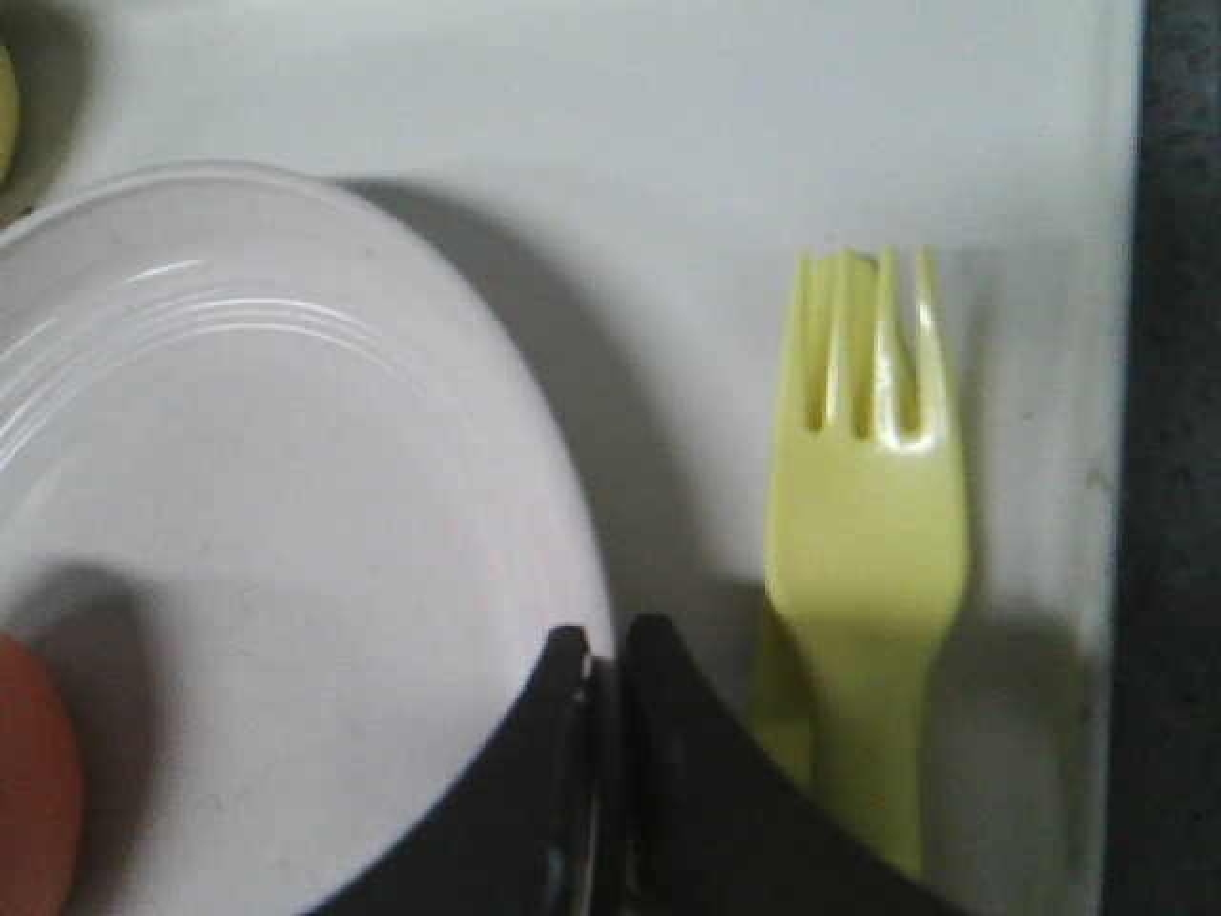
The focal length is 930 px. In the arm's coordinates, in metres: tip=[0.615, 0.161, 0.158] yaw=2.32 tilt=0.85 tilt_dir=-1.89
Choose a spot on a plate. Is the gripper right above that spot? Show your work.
Plate: pixel (298, 542)
Spot straight below the gripper: (622, 691)
Error right in the image ≈ -0.061 m
Error up in the image ≈ 0.030 m
Image right, in the arm's axes = (cos(yaw), sin(yaw)) = (cos(2.32), sin(2.32)) = (-0.681, 0.732)
Image up, in the arm's axes = (-sin(yaw), cos(yaw)) = (-0.732, -0.681)
Move = error right × image right + error up × image up = -0.061 × (-0.681, 0.732) + 0.030 × (-0.732, -0.681) = (0.020, -0.065) m
New position = tip + move = (0.615, 0.161) + (0.020, -0.065) = (0.635, 0.096) m
Distance to move = √(0.020² + (-0.065)²) = 0.068 m
Lined up (within 0.02 m)? 0.068 ≥ 0.02, so no
